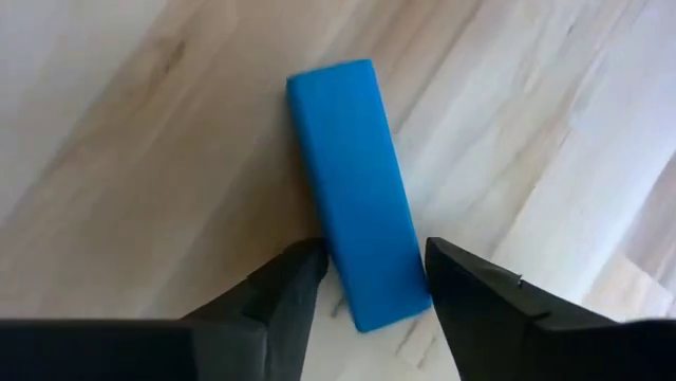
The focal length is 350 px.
Operator: What's the biggest dimension of the long blue block? A rough figure will do. Spell it out.
Robot: Seven centimetres
Operator: What distance is the long blue block from the camera at? A rough figure will do. Spell it out.
Robot: Nine centimetres
